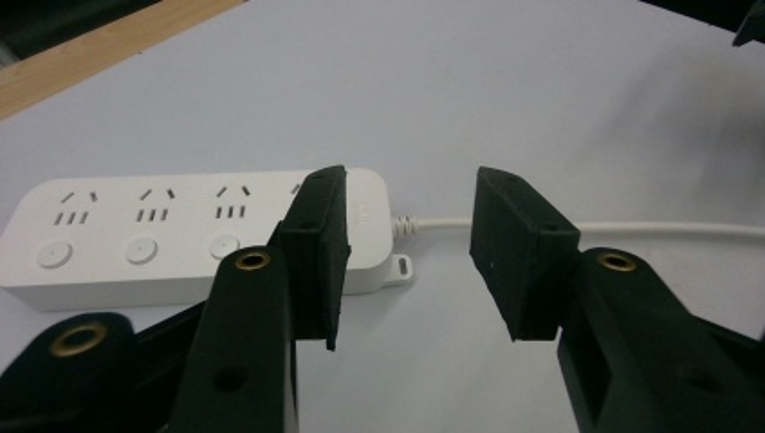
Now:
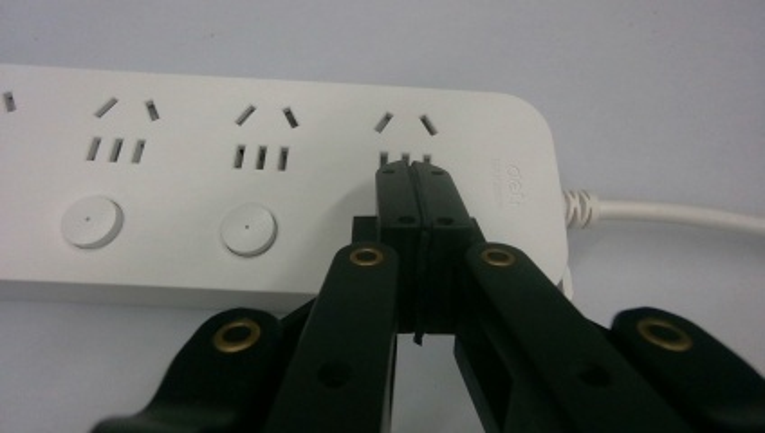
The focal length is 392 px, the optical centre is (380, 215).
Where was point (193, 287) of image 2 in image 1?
[196, 276]
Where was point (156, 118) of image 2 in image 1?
[173, 197]
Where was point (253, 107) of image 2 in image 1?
[225, 187]
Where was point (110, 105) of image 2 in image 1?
[148, 193]
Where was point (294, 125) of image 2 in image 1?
[248, 194]
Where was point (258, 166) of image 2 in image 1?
[229, 216]
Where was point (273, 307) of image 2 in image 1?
hidden
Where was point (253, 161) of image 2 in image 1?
[226, 214]
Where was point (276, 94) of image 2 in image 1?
[238, 180]
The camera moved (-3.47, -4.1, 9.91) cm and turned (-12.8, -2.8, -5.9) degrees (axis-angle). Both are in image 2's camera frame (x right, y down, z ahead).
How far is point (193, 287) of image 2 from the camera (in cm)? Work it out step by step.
In image 1: (196, 276)
Lens distortion: small
With the camera's turn undone = (196, 276) rotated by (12.8, 2.8, 5.9) degrees = (219, 170)
Disparity in y = 170 - 287 = -117 px
Pixels from centre = 170 - 215 = -45 px
Depth = (focal length · move down - pixels from centre · move ahead) / disparity = (392 · (-4.1) - (-45) · 9.91) / (-117) = (-1607.2 - (-445.95)) / (-117) = -1161.25 / (-117) = 9.9 cm
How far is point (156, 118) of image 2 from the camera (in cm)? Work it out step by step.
In image 1: (173, 197)
Lens distortion: small
With the camera's turn undone = (173, 197) rotated by (12.8, 2.8, 5.9) degrees = (196, 88)
Disparity in x = 196 - 156 = 40 px
Pixels from centre = 196 - 380 = -184 px
Depth = (focal length · move right - pixels from centre · move ahead) / disparity = (392 · (-3.47) - (-184) · 9.91) / 40 = (-1360.24 - (-1823.44)) / 40 = 463.2 / 40 = 11.6 cm
